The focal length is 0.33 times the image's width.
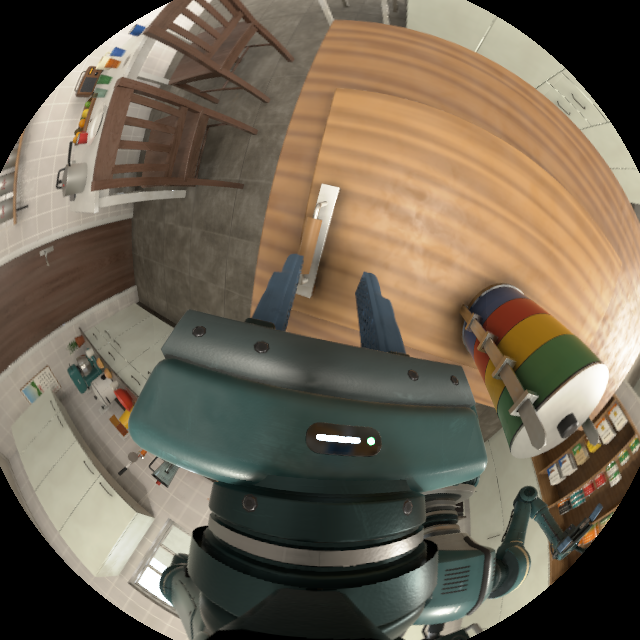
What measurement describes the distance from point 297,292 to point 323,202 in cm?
13.4

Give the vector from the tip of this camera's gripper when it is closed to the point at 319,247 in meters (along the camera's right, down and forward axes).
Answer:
(-0.008, -0.063, 0.120)

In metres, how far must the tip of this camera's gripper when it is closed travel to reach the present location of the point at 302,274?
0.115

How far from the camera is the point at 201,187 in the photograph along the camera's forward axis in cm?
112.3

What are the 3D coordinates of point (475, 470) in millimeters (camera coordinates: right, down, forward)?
(49, 47, 42)

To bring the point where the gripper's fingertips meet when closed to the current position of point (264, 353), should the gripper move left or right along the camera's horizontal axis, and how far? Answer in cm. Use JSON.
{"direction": "left", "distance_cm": 2.4}

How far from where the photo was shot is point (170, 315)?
5.856 feet

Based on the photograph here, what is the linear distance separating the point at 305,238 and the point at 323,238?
0.040 meters

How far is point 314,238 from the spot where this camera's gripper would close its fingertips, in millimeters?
103

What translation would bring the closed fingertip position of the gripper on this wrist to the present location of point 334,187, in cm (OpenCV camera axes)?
(1.0, -13.2, 7.9)

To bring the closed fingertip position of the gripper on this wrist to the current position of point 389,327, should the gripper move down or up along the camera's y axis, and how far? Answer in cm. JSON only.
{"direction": "down", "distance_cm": 3.6}

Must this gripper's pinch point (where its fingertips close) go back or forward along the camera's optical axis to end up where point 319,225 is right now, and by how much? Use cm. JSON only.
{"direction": "forward", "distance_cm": 7.5}

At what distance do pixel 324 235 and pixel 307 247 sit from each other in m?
0.041

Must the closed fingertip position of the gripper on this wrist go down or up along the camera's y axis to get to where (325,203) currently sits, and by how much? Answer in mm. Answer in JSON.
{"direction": "up", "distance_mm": 109}

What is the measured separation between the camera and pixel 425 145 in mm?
181

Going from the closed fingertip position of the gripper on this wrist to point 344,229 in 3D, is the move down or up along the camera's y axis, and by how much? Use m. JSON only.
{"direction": "up", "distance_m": 0.088}

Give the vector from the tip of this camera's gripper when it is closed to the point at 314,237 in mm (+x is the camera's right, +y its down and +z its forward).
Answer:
(-14, -62, 81)

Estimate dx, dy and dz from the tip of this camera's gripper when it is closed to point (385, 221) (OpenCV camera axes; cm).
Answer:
(7.7, -9.5, 9.6)

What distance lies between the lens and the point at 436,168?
19.2cm

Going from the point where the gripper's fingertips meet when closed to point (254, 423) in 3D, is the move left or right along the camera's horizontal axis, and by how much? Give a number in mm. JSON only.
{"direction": "left", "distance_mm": 23}
